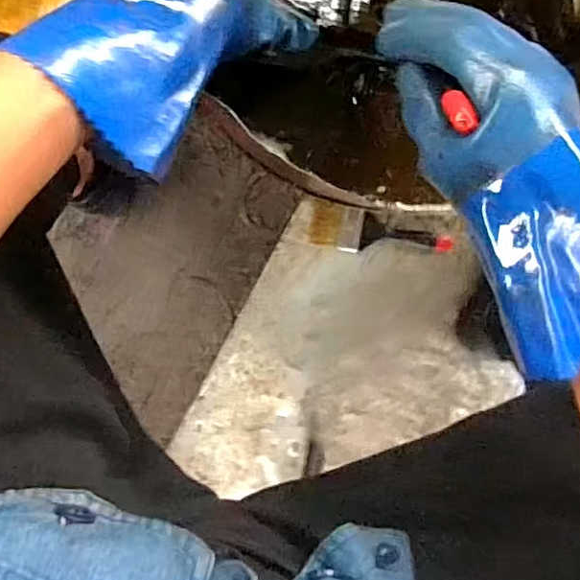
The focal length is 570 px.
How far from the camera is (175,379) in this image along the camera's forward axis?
0.858 metres

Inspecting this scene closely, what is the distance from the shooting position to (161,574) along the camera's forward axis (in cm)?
24.5

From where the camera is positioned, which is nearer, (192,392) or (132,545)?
(132,545)

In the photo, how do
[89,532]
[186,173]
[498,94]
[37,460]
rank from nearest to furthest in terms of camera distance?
[89,532] < [498,94] < [37,460] < [186,173]

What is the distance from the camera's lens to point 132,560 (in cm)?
24.3

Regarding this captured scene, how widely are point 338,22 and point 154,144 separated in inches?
7.46

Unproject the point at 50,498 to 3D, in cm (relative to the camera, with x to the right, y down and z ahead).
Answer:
(-10.8, 9.4, 26.9)

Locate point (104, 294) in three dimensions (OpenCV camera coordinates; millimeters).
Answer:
(-267, 5, 838)

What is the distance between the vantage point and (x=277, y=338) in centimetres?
84.4

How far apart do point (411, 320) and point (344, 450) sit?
0.222m

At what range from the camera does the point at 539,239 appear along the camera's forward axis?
286 millimetres

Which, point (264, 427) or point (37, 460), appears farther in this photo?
point (264, 427)

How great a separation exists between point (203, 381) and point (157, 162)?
0.567 m

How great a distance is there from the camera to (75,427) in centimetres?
42.0

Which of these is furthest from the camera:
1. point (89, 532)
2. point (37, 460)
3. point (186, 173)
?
point (186, 173)

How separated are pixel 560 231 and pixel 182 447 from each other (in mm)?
698

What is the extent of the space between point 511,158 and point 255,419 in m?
0.659

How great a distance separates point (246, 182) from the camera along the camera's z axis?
2.613 ft

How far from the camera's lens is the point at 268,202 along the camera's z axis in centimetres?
80.1

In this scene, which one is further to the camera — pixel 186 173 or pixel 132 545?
pixel 186 173

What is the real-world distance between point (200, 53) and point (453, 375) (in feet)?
2.224

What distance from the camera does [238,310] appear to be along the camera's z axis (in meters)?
0.833

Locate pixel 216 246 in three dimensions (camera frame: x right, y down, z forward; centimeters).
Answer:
(-10.5, -6.4, 82.5)
